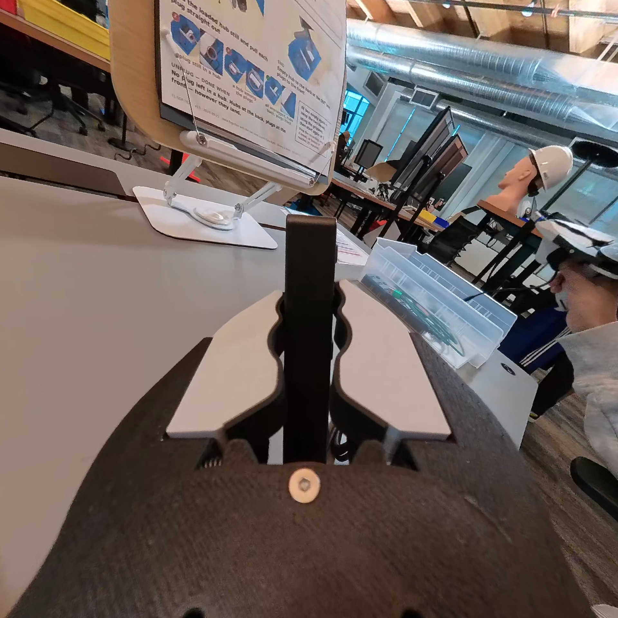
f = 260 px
**Question:** Could you estimate how far the document stand at (207, 214) is from the camera?
**Answer:** Approx. 46.4 cm

**Question:** Could you estimate how far the instruction sheet at (254, 67) is from the camera?
**Answer:** Approx. 32.7 cm

**Question:** Could you estimate how far the black USB hub at (311, 254) is from the camera?
**Answer:** Approx. 11.0 cm

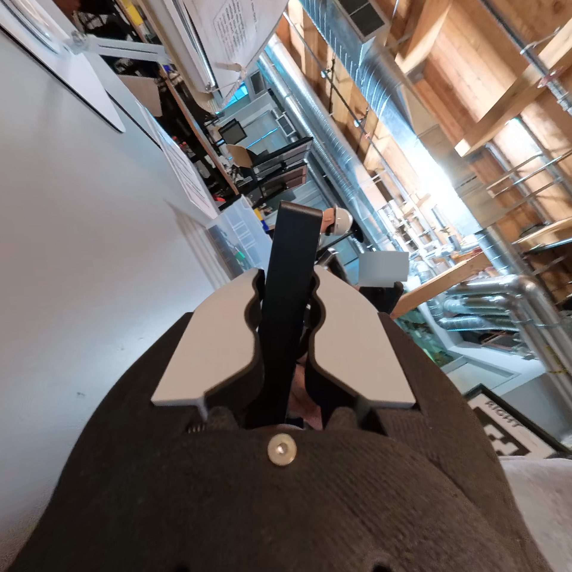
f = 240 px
**Question:** Could you estimate how far the white wall at (77, 247) is from the camera?
**Answer:** Approx. 15.7 cm

**Question:** Could you estimate how far the flat black bar at (290, 278) is from the camera?
**Answer:** Approx. 11.2 cm

**Question:** Could you estimate how far the surface at (525, 498) is from the camera?
**Answer:** Approx. 23.5 cm

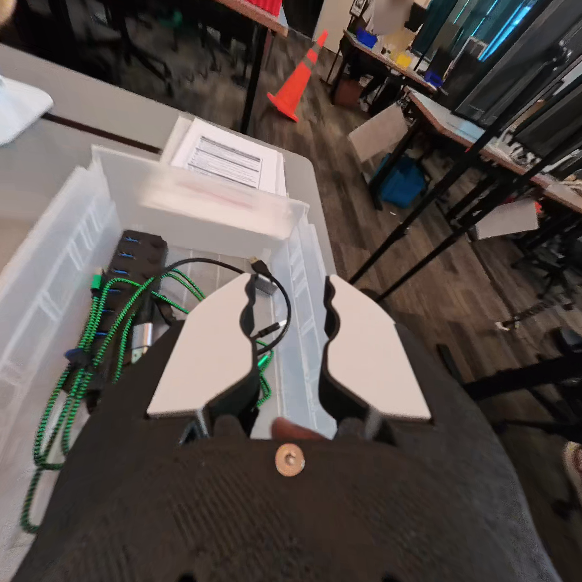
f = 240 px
**Question:** Could you estimate how far the surface at (480, 57) is from the camera?
**Answer:** Approx. 300.4 cm

**Question:** Could you estimate how far the hub at (138, 252) is from the camera?
**Answer:** Approx. 26.2 cm

**Question:** Could you estimate how far the surface at (85, 188) is from the camera?
**Answer:** Approx. 19.9 cm

